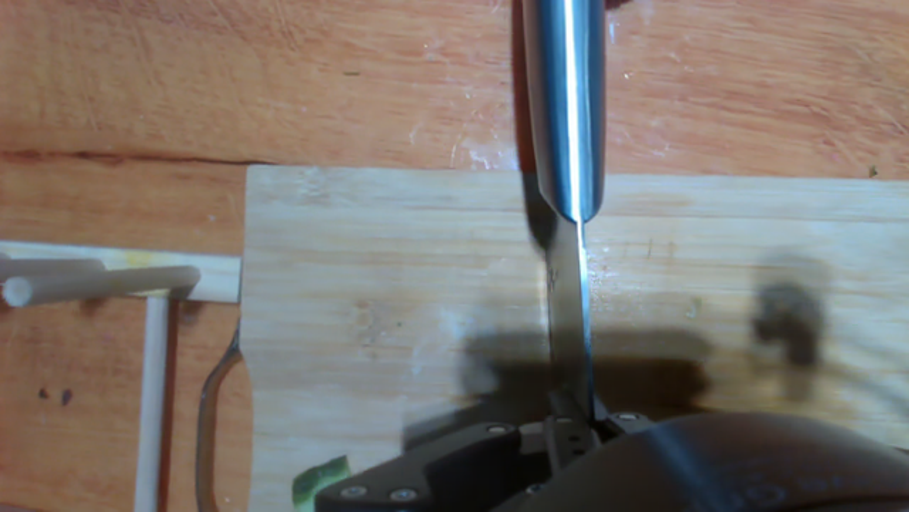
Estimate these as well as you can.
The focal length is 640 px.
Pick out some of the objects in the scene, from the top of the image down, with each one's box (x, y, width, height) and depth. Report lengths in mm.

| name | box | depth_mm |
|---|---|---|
| wooden cutting board | [241, 166, 668, 345] | 264 |
| green vegetable piece | [293, 455, 58, 57] | 265 |

